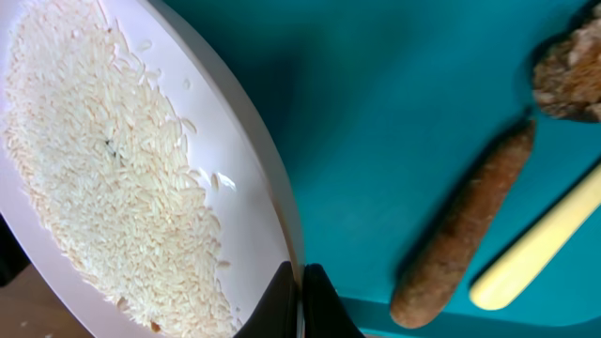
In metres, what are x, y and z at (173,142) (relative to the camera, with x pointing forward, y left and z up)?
(0.114, 0.048, 0.010)

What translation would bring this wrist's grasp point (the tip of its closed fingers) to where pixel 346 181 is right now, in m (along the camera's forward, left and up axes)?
(0.073, -0.026, 0.027)

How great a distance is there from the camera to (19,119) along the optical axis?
122mm

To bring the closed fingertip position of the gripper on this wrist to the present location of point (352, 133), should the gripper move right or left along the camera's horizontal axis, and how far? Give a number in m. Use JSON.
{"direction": "right", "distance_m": 0.027}

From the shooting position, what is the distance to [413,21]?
12.8 centimetres

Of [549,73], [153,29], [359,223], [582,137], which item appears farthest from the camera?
[359,223]

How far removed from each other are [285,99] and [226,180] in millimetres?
63

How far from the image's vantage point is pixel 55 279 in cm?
14.4

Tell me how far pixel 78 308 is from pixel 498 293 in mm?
219

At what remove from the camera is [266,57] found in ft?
0.49

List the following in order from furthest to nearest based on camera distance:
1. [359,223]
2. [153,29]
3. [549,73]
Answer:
[359,223]
[549,73]
[153,29]

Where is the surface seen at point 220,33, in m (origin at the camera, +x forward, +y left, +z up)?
(0.149, 0.040, 0.067)

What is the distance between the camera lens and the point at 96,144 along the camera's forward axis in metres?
0.12

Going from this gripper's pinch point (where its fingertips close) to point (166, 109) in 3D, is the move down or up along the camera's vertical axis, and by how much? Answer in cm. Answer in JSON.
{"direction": "up", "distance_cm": 5.5}

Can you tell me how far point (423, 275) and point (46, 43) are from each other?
0.625ft

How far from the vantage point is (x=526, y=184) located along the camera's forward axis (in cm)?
14.6

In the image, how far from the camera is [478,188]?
13.9 centimetres

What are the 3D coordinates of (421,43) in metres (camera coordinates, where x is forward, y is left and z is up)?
(0.131, -0.052, 0.054)

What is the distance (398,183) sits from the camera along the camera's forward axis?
162 millimetres

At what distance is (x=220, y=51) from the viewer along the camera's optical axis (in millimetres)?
153

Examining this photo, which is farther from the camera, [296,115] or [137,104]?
[296,115]

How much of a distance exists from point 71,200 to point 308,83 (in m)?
0.12

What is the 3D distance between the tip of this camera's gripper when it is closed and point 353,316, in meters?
0.13

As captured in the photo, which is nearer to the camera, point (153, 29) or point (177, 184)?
point (153, 29)

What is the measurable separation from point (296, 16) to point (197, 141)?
7.4 cm

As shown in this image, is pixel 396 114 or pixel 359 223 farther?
pixel 359 223

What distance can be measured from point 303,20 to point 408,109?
2.51 inches
